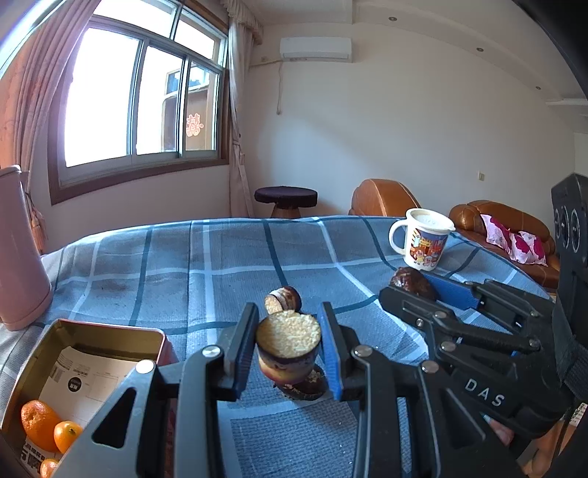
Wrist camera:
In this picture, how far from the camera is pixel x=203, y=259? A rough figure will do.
0.3 m
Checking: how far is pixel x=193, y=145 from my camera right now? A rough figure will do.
1.8 m
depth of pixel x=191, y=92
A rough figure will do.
1.5 m
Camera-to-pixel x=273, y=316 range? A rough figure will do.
0.1 m
